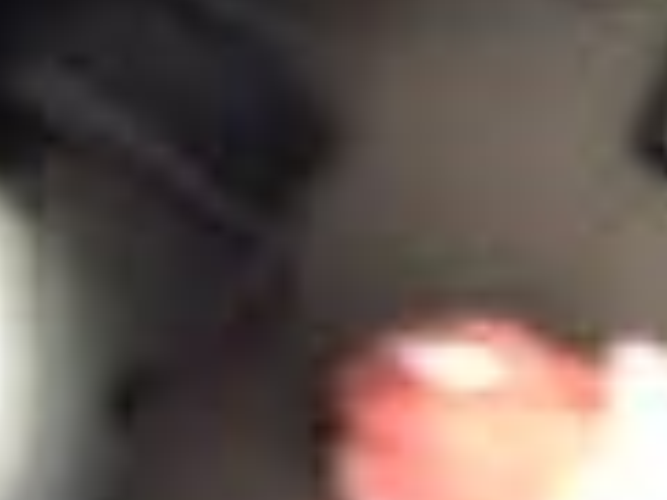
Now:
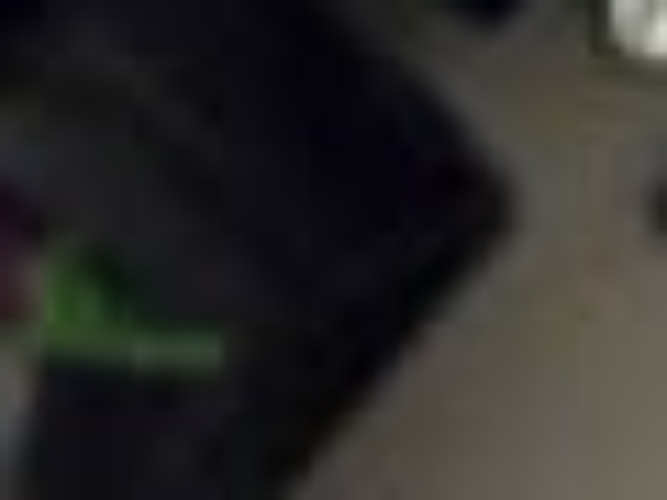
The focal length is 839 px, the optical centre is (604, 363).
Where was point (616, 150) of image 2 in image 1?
[601, 82]
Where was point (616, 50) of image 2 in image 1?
out of view
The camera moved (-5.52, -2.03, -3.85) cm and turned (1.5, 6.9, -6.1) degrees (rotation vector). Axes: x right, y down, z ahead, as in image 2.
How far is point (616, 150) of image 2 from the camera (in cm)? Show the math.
Match in image 1: (601, 82)
Lens distortion: too large to triangulate
Estimated depth ≈ 49.7 cm
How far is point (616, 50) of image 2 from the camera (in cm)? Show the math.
Match in image 1: out of view, so can't triangulate
Estimated depth ≈ 50.5 cm
